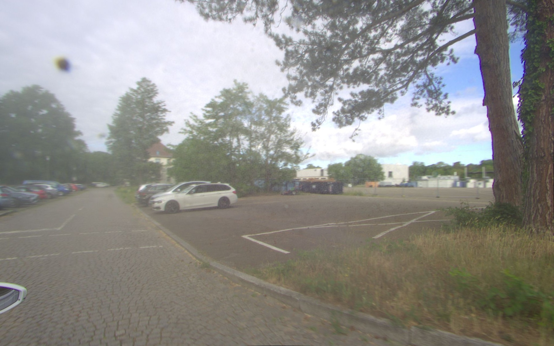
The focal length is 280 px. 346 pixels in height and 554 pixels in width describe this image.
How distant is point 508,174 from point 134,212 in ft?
54.3

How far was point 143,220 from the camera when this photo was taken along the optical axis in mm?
12603

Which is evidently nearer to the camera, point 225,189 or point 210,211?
point 210,211

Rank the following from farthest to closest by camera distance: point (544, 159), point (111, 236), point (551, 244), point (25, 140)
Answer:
point (25, 140), point (111, 236), point (544, 159), point (551, 244)

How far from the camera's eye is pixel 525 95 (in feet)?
20.3

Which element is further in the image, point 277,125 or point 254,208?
point 277,125

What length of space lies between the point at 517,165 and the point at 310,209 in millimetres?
8737

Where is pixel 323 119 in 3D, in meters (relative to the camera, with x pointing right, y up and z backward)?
(2.01, 2.47, -12.42)

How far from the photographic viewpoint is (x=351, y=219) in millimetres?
10698

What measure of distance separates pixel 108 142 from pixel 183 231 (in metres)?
83.0

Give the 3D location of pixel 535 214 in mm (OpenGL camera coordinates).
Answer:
(5626, -759, -6177)

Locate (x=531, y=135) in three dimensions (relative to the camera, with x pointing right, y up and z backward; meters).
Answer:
(5.59, 0.92, -6.22)

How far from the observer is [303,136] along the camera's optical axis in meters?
30.4

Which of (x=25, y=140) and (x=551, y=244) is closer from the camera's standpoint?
(x=551, y=244)

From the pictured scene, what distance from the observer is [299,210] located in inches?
563

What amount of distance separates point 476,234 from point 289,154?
70.2ft

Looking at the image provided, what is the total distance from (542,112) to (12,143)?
320 feet

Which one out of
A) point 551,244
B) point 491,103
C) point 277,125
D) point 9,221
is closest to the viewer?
point 551,244

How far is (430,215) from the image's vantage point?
445 inches

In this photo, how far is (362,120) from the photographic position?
12424 millimetres

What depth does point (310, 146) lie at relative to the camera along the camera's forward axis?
92.7 ft

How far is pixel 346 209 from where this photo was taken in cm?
1381

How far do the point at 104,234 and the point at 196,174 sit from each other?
1591 cm
